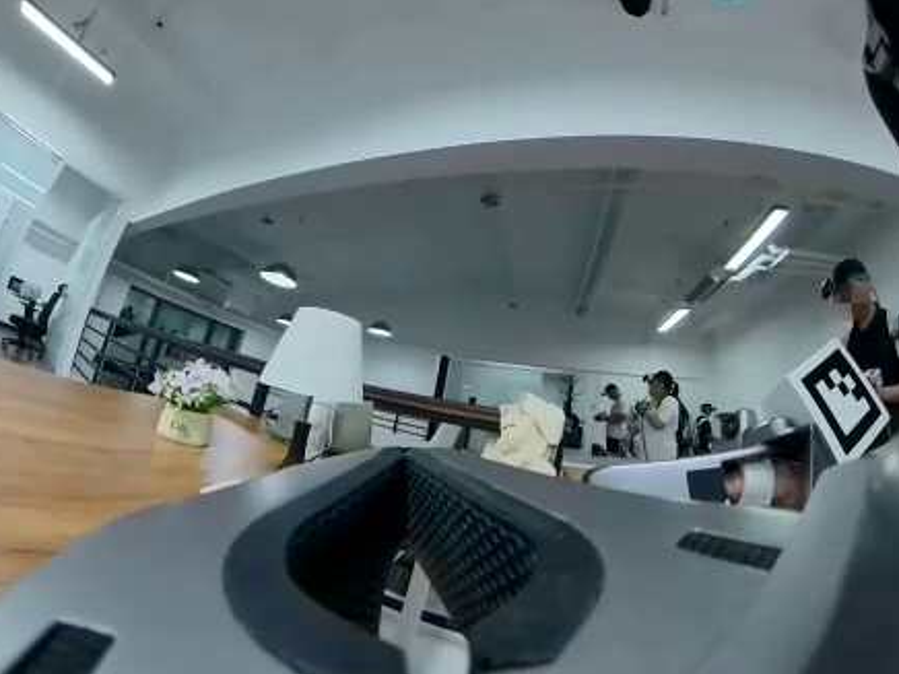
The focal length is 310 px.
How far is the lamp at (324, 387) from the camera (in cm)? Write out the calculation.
Physical size ≈ 17.3 cm
Opposite edges: (269, 387), (361, 387)
Size in the image = 361 − 269 = 92 px
Depth = focal length × physical size ÷ size in the image = 310 × 17.3 ÷ 92 = 58.3 cm
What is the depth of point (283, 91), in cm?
261.1
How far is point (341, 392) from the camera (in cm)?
54.3
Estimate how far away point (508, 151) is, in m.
1.373
